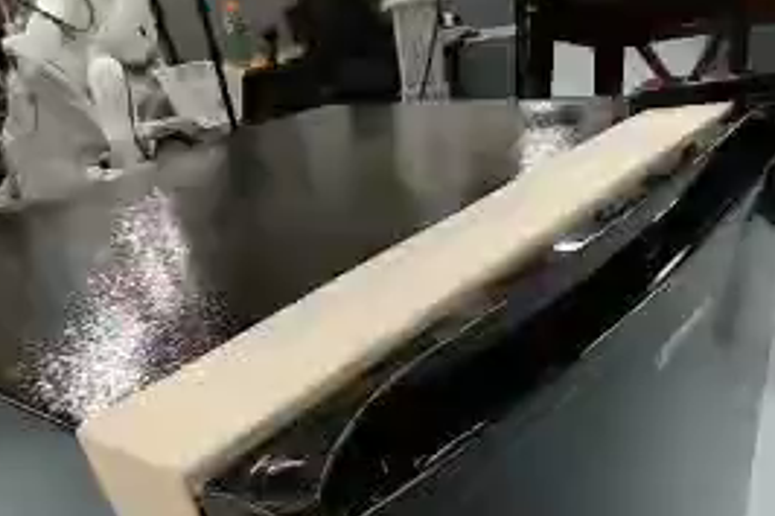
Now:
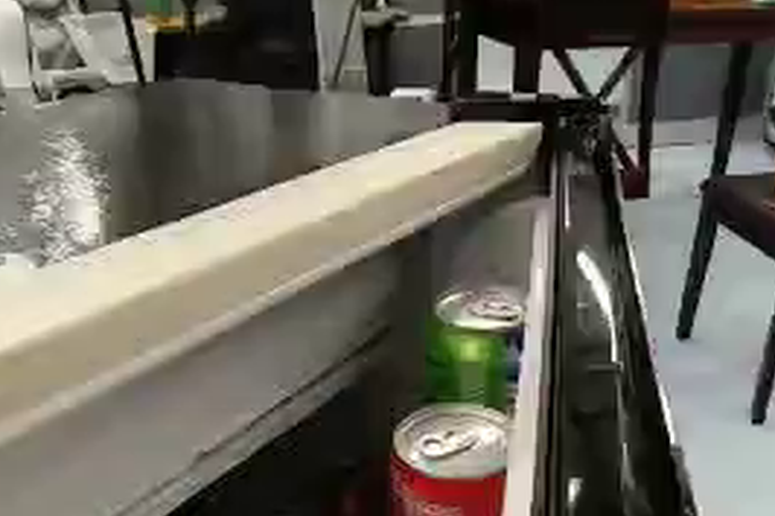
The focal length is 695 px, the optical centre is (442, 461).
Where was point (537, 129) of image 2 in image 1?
[730, 110]
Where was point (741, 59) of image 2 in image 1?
out of view
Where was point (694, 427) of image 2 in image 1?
out of view
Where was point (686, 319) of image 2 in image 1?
out of view
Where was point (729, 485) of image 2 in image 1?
out of view
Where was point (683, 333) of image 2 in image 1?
out of view
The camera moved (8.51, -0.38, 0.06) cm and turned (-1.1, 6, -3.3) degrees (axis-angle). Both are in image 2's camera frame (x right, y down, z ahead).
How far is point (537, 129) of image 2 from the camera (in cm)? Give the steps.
Same point in image 1: (730, 110)
Lens distortion: small
With the camera's turn undone = (730, 110) rotated by (1.1, -6, 3.3) degrees = (669, 122)
Shift in x = 669 - 537 = 132 px
Pixels from centre = 669 - 442 = 227 px
Depth = (focal length * move right - pixels from centre * move ahead) / shift = (695 * 8.51 - 227 * 0.06) / 132 = (5914.45 - 13.62) / 132 = 5900.83 / 132 = 44.7 cm
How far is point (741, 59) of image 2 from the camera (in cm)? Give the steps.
Same point in image 1: out of view, so can't triangulate
Depth by eye: about 264.4 cm
